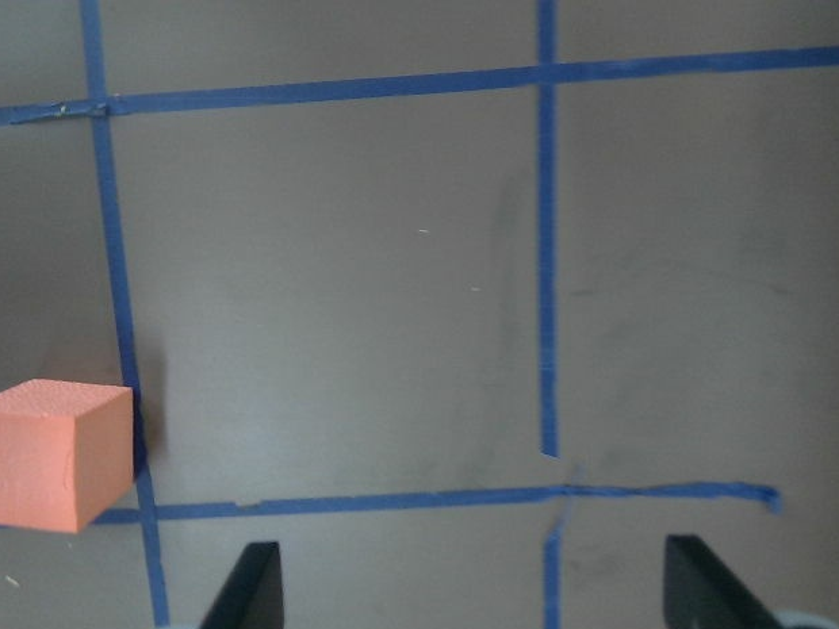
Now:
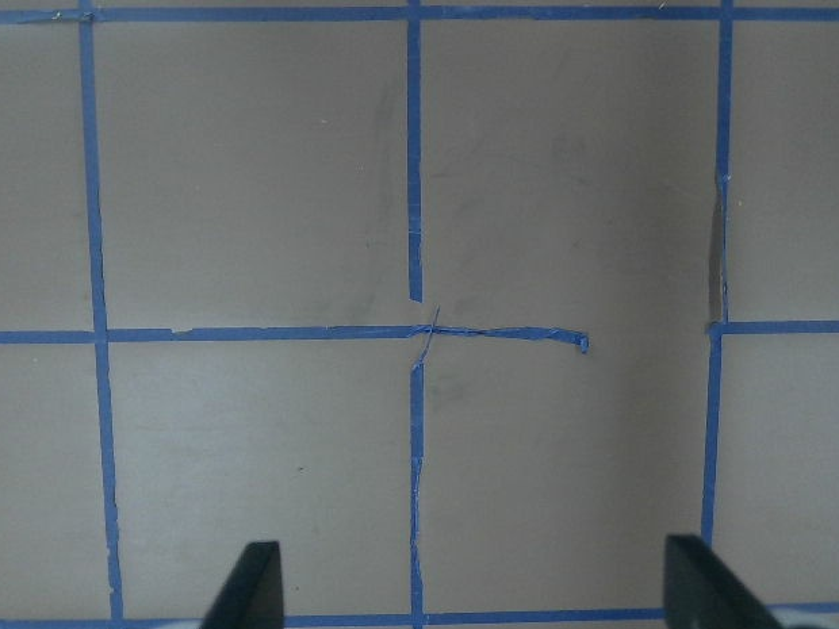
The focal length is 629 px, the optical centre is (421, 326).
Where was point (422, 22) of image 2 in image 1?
[559, 87]
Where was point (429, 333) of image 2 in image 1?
[568, 496]
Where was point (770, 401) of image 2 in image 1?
out of view
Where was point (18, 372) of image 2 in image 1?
[48, 559]
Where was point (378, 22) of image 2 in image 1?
[494, 90]
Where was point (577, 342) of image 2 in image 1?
[764, 499]
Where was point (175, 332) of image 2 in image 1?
[239, 505]
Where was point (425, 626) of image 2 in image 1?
out of view
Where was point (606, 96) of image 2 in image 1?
[812, 176]
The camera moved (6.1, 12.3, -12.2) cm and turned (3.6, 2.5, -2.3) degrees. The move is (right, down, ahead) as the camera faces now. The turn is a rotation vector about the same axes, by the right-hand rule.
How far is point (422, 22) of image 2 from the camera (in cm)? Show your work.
In image 1: (559, 87)
Lens distortion: small
Without the rotation = (559, 87) rotated by (-3.6, -2.5, 2.3) degrees = (536, 138)
Shift in y = 138 - 22 = 116 px
Pixels from centre = 138 - 326 = -188 px
Depth = (focal length * move down - pixels from centre * move ahead) / shift = (629 * 12.3 - (-188) * (-12.2)) / 116 = (7736.7 - 2293.6) / 116 = 5443.1 / 116 = 46.9 cm
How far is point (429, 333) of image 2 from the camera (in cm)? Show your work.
In image 1: (568, 496)
Lens distortion: small
Without the rotation = (568, 496) rotated by (-3.6, -2.5, 2.3) degrees = (534, 543)
Shift in y = 543 - 333 = 210 px
Pixels from centre = 543 - 326 = 217 px
Depth = (focal length * move down - pixels from centre * move ahead) / shift = (629 * 12.3 - 217 * (-12.2)) / 210 = (7736.7 - (-2647.4)) / 210 = 10384.1 / 210 = 49.4 cm
